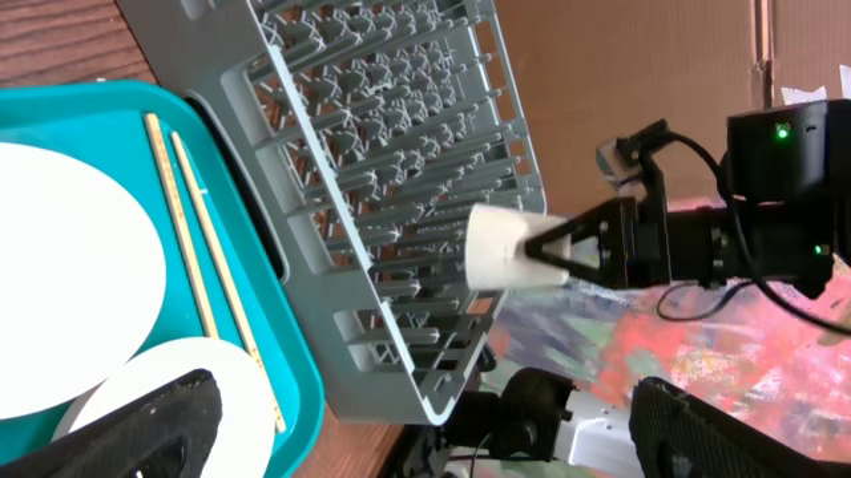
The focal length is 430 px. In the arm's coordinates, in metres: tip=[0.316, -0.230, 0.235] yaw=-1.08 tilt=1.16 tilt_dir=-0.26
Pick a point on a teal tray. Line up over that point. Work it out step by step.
Teal tray: at (77, 120)
Going straight down, the gripper lands at: (62, 372)
Error right in the image ≈ -0.005 m (measured in the arm's xy plane; from this camera angle, the point appears right of the landing spot)
Error up in the image ≈ 0.145 m
Image right, in the arm's axes = (cos(yaw), sin(yaw)) = (cos(-1.08), sin(-1.08)) = (0.471, -0.882)
Image up, in the arm's axes = (-sin(yaw), cos(yaw)) = (0.882, 0.471)
Move = error right · image right + error up · image up = -0.005 · (0.471, -0.882) + 0.145 · (0.882, 0.471) = (0.126, 0.073) m
Target = tip + move = (0.316, -0.230) + (0.126, 0.073) = (0.442, -0.157) m
Length of the move = √(0.126² + 0.073²) = 0.146 m
Already lined up (within 0.02 m)? 0.146 ≥ 0.02, so no
